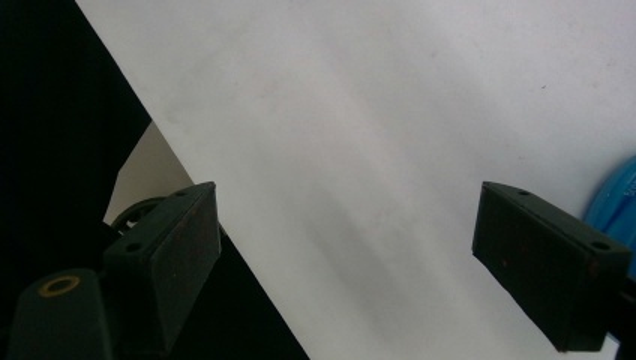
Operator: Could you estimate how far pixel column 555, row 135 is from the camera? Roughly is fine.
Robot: 16 cm.
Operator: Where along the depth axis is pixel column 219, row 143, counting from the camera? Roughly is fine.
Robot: 17 cm.
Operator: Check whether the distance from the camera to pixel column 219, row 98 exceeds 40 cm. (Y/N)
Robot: N.
